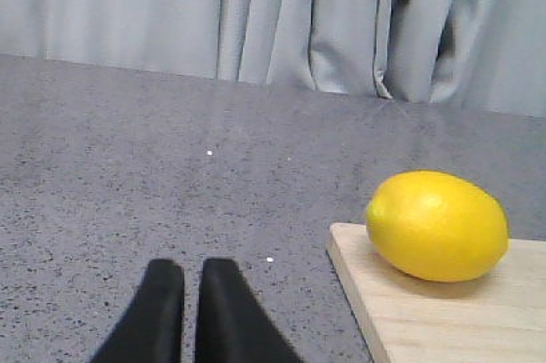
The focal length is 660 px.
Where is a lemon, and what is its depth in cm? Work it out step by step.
Position in the image: (437, 226)
Endpoints: (420, 276), (454, 176)
Size in the image = sqrt((454 - 420)^2 + (276 - 176)^2) = 106 px
Physical size: about 6.1 cm
Depth = focal length * physical size / size in the image = 660 * 6.1 / 106 = 38.0 cm
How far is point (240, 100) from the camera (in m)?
0.697
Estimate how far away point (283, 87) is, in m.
0.755
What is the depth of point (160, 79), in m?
0.729
